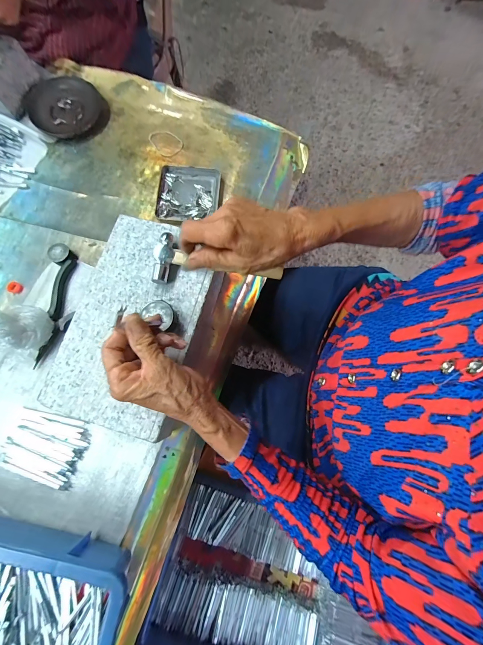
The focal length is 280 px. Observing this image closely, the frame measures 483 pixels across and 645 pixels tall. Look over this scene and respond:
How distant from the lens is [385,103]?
3.812 ft

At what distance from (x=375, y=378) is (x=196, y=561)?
57.0 cm

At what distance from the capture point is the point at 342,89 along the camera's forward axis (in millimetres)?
1192

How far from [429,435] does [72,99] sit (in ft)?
2.32

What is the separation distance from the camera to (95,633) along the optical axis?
290mm

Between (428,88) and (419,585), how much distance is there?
165.1 centimetres

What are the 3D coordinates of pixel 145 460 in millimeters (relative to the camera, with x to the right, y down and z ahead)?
(-123, 177, 359)

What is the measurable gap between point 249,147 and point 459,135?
116.2cm

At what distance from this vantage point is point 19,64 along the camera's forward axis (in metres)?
0.48

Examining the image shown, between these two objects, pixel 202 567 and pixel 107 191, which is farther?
pixel 202 567

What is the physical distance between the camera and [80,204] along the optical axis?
451 millimetres

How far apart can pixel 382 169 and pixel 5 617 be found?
1.46 metres

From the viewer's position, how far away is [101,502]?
0.35 metres

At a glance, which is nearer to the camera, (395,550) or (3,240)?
(395,550)

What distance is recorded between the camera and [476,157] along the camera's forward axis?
1.09m

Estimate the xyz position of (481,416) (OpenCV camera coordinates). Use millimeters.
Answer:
(145, 57, 169)

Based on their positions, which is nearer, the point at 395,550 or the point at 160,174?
the point at 395,550

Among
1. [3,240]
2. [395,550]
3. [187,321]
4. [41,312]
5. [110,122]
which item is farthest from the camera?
[110,122]

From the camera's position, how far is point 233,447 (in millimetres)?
256

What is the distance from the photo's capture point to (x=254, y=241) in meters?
0.24

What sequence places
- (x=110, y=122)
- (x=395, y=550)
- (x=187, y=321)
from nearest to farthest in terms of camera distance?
(x=395, y=550) < (x=187, y=321) < (x=110, y=122)

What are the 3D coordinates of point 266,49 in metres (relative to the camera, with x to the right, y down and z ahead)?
(0.116, -1.284, 1.312)

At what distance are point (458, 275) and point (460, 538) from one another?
0.20 metres
